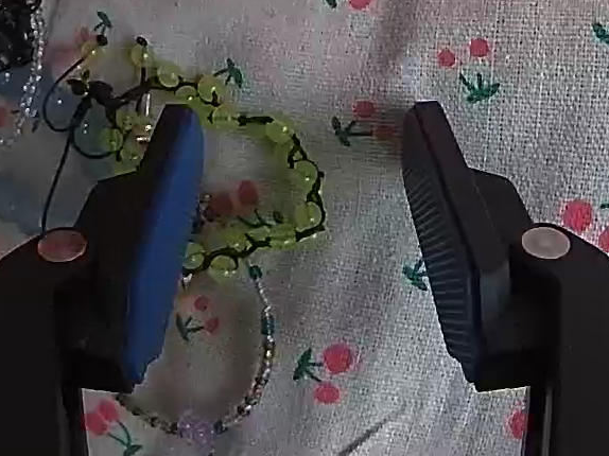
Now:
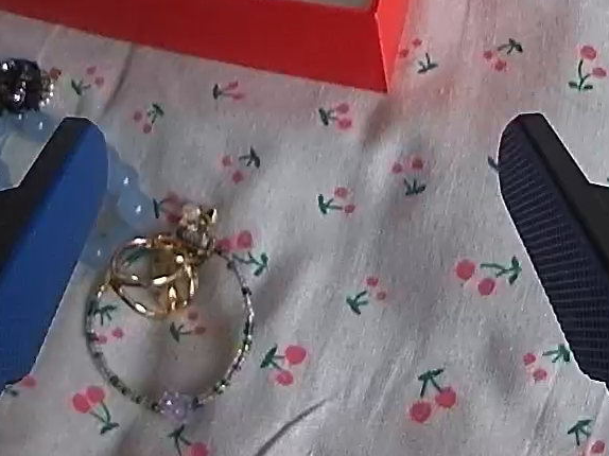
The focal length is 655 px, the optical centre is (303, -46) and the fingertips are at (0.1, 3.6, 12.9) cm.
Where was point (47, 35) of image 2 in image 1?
out of view
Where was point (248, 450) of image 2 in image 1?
out of view
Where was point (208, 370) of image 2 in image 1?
[228, 382]
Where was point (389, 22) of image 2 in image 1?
out of view
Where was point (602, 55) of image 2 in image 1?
out of view
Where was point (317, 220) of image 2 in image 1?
[339, 154]
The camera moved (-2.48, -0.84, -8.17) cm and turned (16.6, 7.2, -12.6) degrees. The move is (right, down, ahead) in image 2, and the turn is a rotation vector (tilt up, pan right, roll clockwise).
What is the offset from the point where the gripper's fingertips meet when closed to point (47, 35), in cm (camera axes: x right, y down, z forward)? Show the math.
Same point in image 1: out of view, so can't triangulate
Estimated depth ≈ 25.1 cm
Right of the camera ≈ -10.4 cm
Down from the camera ≈ 3.3 cm
From the fingertips = (right, down, depth) - fingertips = (-10.4, 3.3, 25.1) - (0.1, 3.6, 12.9) = (-10.5, -0.3, 12.2) cm
Between the fingers? no
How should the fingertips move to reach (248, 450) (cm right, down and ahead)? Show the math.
Same point in image 1: out of view, so can't triangulate
Estimated depth ≈ 14.9 cm
Right of the camera ≈ -1.6 cm
Down from the camera ≈ 14.3 cm
From the fingertips = (right, down, depth) - fingertips = (-1.6, 14.3, 14.9) - (0.1, 3.6, 12.9) = (-1.7, 10.7, 2.0) cm
Between the fingers? no
